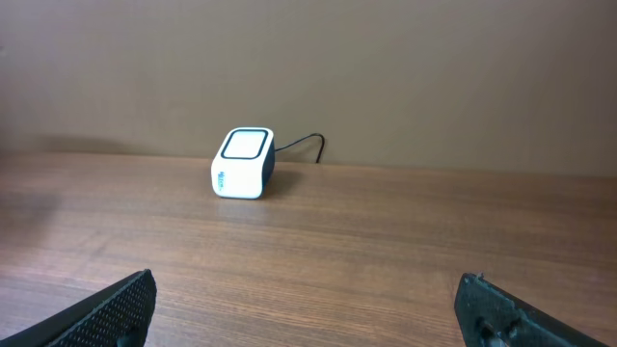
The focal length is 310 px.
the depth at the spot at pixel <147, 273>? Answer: The depth is 9.2 centimetres.
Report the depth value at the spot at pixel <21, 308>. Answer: 33.3 centimetres, roughly.
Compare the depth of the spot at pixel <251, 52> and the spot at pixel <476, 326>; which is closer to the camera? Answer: It looks like the spot at pixel <476, 326> is nearer.
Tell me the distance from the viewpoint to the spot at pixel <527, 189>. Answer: Maybe 50.7 centimetres.
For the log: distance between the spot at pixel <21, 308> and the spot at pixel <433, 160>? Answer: Roughly 63.0 centimetres.
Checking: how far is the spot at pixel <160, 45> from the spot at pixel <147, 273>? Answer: Roughly 64.2 centimetres.
